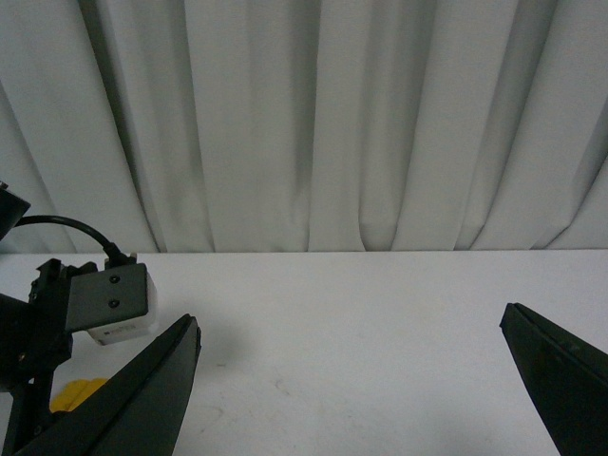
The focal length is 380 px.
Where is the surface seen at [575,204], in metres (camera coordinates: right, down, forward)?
(0.385, -0.040, 0.533)

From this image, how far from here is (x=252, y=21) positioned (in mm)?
387

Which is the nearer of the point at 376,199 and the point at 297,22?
the point at 297,22

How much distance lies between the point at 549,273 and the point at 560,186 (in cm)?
13.3

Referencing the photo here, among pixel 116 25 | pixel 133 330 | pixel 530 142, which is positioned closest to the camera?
pixel 133 330

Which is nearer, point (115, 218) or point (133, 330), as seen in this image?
point (133, 330)

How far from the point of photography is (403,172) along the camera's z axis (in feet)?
1.646

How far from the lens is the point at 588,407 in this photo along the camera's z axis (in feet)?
0.242

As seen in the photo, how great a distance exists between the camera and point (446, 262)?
0.568 m

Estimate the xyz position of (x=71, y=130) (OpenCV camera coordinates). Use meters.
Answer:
(-0.283, -0.124, 0.456)

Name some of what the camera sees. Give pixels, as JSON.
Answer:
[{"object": "yellow toy", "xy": [79, 393]}]

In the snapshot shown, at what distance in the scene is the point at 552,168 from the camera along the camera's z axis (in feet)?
1.554

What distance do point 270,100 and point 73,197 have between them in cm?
30.6

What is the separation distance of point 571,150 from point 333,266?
335mm

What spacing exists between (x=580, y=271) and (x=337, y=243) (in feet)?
1.177

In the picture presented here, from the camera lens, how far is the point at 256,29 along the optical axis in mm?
393

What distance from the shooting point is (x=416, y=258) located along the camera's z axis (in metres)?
0.577

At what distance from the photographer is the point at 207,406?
1.183ft
